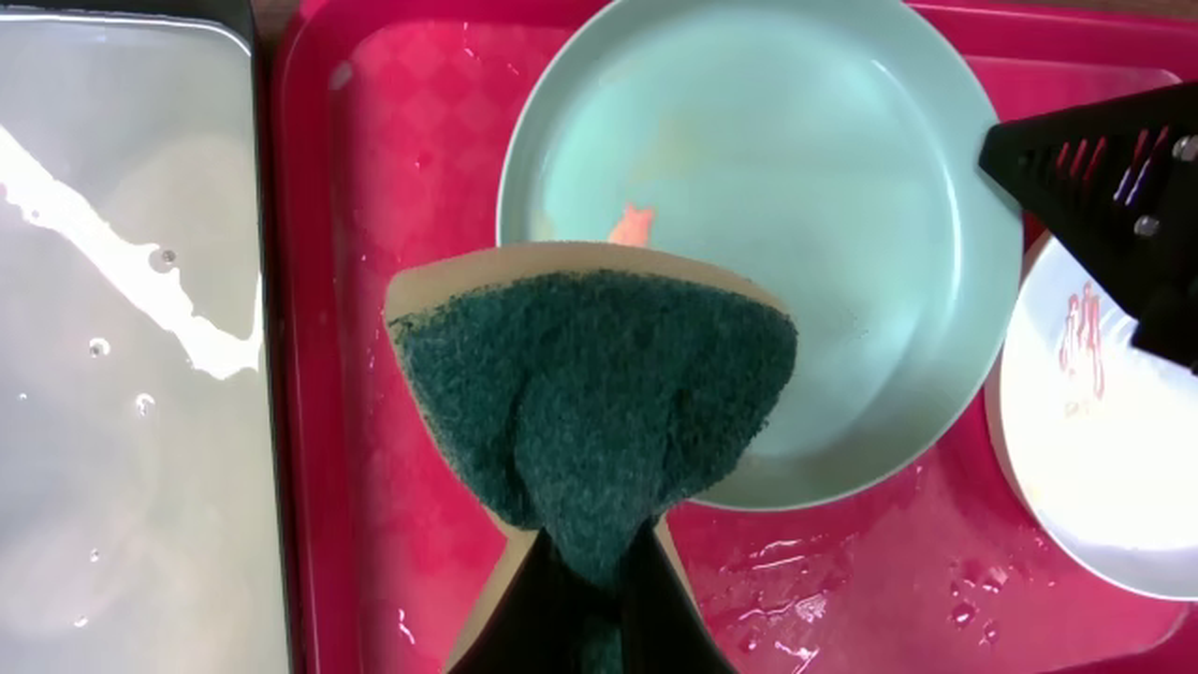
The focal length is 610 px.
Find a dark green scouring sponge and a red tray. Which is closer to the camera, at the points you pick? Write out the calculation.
Dark green scouring sponge: pixel (596, 377), depth ~ 7.4 cm
Red tray: pixel (908, 579), depth ~ 25.3 cm
Comparison: 7.4 < 25.3
Closer: dark green scouring sponge
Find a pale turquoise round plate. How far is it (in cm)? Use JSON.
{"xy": [779, 120], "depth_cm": 22.4}
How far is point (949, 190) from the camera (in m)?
0.232
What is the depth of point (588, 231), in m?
0.213
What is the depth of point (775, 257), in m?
0.229
